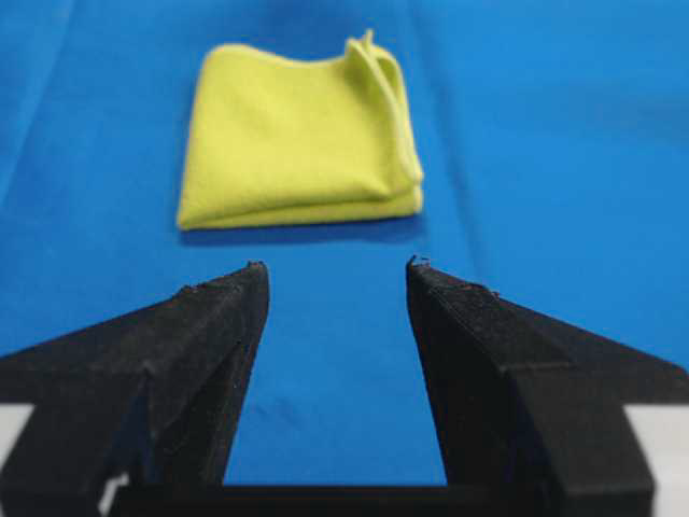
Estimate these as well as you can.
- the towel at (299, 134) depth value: 0.42 meters
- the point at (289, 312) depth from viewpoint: 0.35 meters
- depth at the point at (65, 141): 0.44 meters
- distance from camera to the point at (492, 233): 0.38 meters
